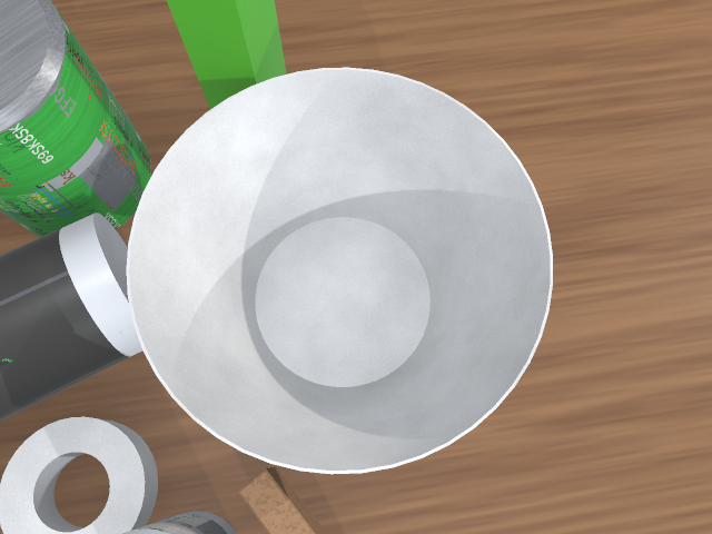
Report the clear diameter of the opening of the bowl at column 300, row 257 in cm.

Around 15.7 cm

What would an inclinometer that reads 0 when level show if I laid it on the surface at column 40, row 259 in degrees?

Around 20°

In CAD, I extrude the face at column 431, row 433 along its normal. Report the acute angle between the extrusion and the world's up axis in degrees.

Around 67°

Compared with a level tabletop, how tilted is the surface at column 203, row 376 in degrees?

Around 65°

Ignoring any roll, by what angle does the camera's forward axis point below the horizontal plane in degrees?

Around 73°

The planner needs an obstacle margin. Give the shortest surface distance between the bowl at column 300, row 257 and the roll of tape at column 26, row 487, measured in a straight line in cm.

Around 5.5 cm

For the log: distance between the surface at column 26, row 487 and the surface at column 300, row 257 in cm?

Around 15.6 cm

